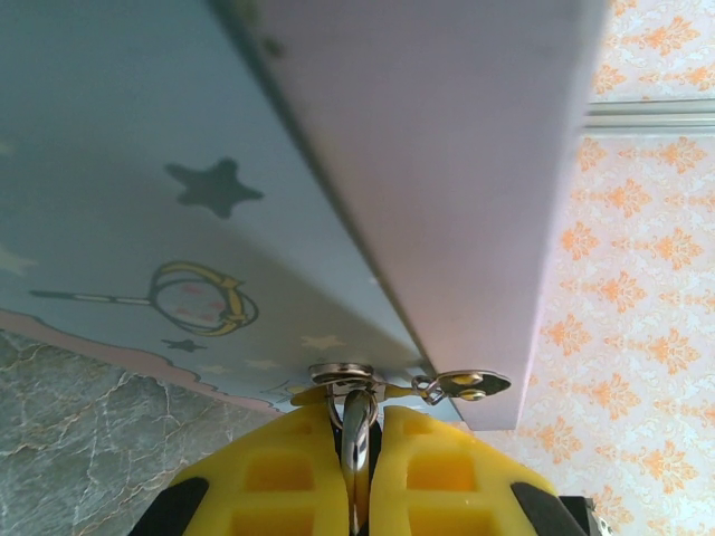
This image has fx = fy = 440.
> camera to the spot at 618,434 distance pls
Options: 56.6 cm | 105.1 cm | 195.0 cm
56.6 cm
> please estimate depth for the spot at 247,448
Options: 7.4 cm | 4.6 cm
7.4 cm
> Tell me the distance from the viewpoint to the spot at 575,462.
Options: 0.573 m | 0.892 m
0.573 m
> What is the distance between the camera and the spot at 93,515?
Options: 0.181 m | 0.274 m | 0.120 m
0.120 m
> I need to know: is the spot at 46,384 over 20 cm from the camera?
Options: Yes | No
No
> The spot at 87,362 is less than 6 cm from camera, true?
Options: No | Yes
No
